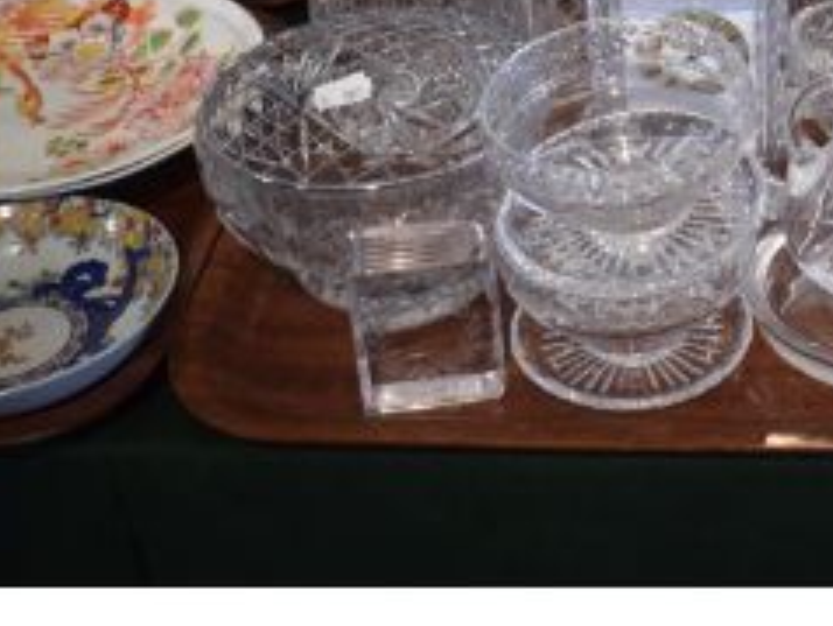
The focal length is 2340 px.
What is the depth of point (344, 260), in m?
1.23
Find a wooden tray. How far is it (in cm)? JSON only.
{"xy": [761, 410], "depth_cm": 119.6}
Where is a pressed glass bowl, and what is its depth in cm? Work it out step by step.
Position in the image: (348, 134)
Endpoints: (218, 211), (505, 43)
Size in the image = sqrt((505 - 218)^2 + (211 - 43)^2) = 333 px
Actual size: about 18.2 cm
Distance = focal length * actual size / size in the image = 2340 * 18.2 / 333 = 127.9 cm
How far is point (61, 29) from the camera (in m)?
1.47
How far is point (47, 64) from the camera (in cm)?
144.0
